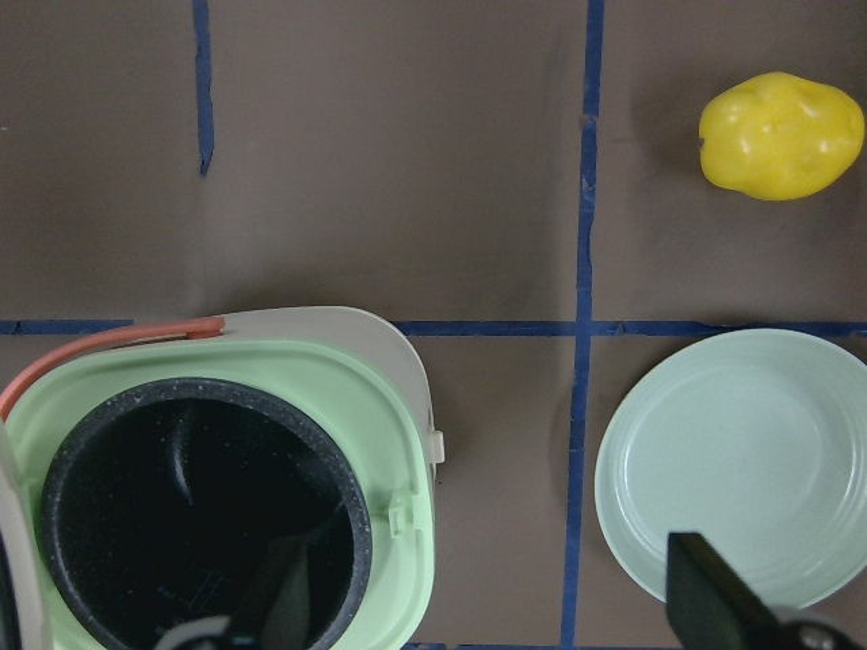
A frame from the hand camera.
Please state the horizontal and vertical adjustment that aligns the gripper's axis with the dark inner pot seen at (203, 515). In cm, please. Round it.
15 cm to the left, 7 cm down.

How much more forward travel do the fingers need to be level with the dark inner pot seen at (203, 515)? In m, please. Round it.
0.20 m.

